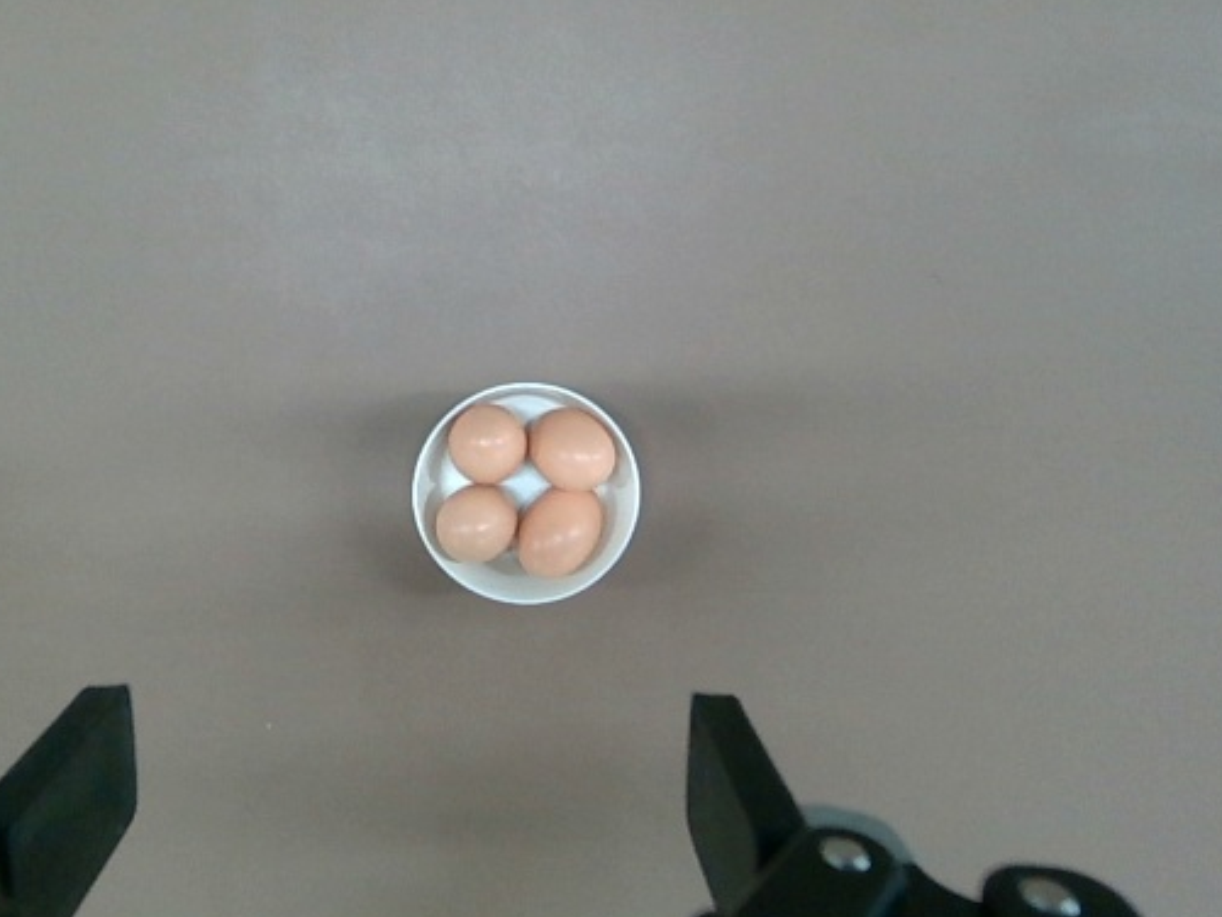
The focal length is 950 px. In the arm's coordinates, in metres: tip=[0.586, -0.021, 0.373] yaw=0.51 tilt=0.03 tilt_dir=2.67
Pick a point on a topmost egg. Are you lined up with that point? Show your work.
Topmost egg: pixel (489, 432)
Where the gripper would land: (467, 428)
Error right in the image ≈ 0.012 m
Error up in the image ≈ -0.002 m
Image right, in the arm's axes = (cos(yaw), sin(yaw)) = (cos(0.51), sin(0.51)) = (0.873, 0.488)
Image up, in the arm's axes = (-sin(yaw), cos(yaw)) = (-0.488, 0.873)
Move = error right · image right + error up · image up = 0.012 · (0.873, 0.488) + (-0.002) · (-0.488, 0.873) = (0.011, 0.004) m
Target = tip + move = (0.586, -0.021) + (0.011, 0.004) = (0.597, -0.017) m
Distance to move = √(0.011² + 0.004²) = 0.012 m
Lined up (within 0.02 m)? 0.012 < 0.02, so yes
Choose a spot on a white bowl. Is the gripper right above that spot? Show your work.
White bowl: pixel (501, 579)
Where the gripper would land: (467, 428)
Error right in the image ≈ 0.017 m
Error up in the image ≈ -0.086 m
Image right, in the arm's axes = (cos(yaw), sin(yaw)) = (cos(0.51), sin(0.51)) = (0.873, 0.488)
Image up, in the arm's axes = (-sin(yaw), cos(yaw)) = (-0.488, 0.873)
Move = error right · image right + error up · image up = 0.017 · (0.873, 0.488) + (-0.086) · (-0.488, 0.873) = (0.057, -0.067) m
Target = tip + move = (0.586, -0.021) + (0.057, -0.067) = (0.643, -0.088) m
Distance to move = √(0.057² + (-0.067)²) = 0.088 m
Lined up (within 0.02 m)? 0.088 ≥ 0.02, so no
